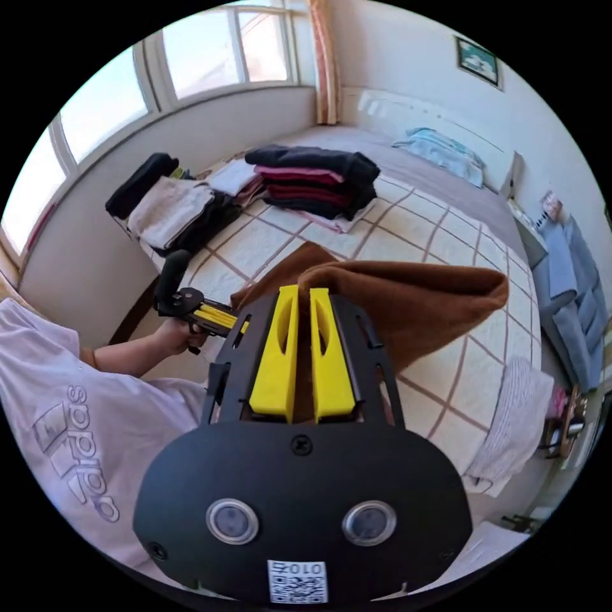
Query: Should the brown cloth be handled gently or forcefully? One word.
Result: Gently
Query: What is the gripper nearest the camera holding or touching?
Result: A brown cloth
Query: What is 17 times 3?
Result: Fifty-one
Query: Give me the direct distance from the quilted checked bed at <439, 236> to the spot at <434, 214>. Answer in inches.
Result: Roughly 5.1 in
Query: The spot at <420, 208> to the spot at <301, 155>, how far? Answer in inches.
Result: Roughly 18.3 in
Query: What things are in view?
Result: Bed, folded clothes, windows, curtain, framed picture, person, grippers
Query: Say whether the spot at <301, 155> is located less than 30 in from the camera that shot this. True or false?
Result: True
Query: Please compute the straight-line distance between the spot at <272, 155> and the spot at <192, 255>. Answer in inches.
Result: Roughly 13.9 in
